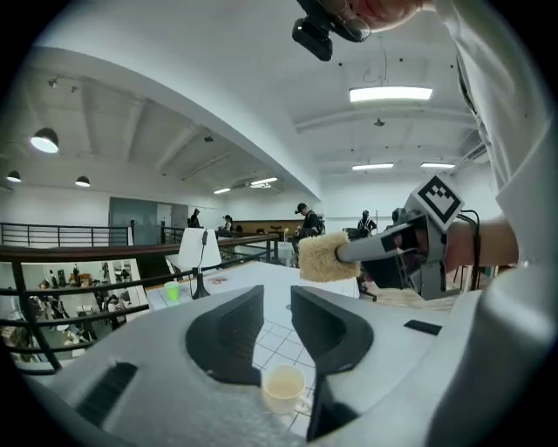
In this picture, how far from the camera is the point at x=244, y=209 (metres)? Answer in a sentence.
From where the picture was taken, the point at x=244, y=209 is about 4.83 m away.
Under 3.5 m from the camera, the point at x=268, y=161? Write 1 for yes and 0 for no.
1
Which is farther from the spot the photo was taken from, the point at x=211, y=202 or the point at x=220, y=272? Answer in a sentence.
Of the pair the point at x=211, y=202 and the point at x=220, y=272, the one farther out is the point at x=211, y=202.
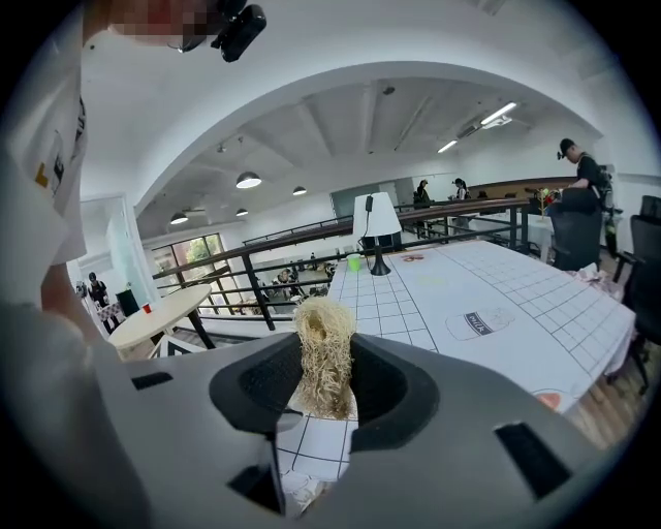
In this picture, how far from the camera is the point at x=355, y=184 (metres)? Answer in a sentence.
From where the picture was taken, the point at x=355, y=184 is about 4.03 m away.
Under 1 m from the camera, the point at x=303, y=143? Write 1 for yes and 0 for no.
0
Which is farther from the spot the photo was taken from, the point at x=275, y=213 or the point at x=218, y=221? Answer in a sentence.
Of the pair the point at x=275, y=213 and the point at x=218, y=221, the one farther out is the point at x=275, y=213.
